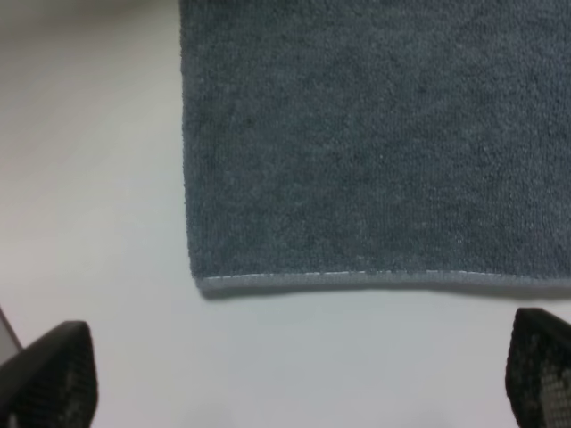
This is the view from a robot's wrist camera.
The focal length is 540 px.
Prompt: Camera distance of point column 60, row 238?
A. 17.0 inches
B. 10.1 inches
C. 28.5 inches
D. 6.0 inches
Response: B

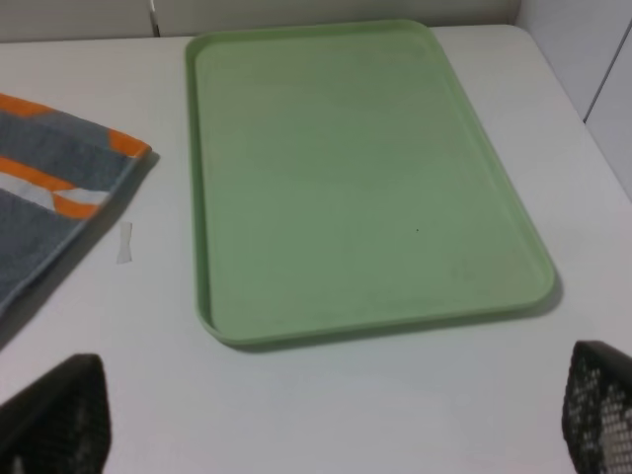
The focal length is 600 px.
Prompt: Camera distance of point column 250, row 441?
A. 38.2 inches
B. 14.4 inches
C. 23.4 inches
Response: B

